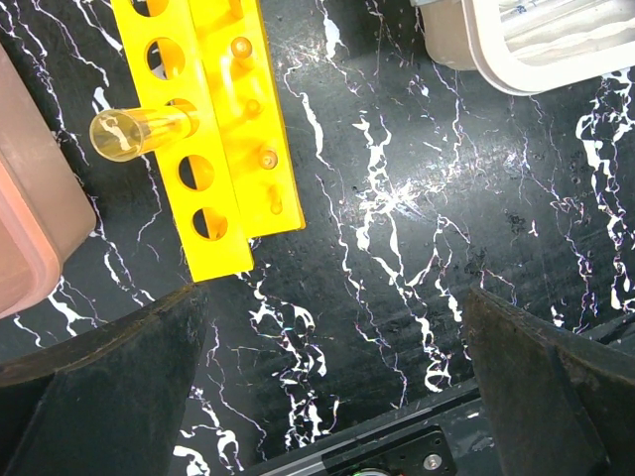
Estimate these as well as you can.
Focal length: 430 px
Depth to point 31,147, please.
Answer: 27.4 centimetres.
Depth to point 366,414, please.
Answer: 42.7 centimetres.
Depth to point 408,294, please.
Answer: 39.3 centimetres.
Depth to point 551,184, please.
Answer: 37.4 centimetres.
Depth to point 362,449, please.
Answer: 44.1 centimetres.
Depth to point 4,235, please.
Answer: 22.3 centimetres.
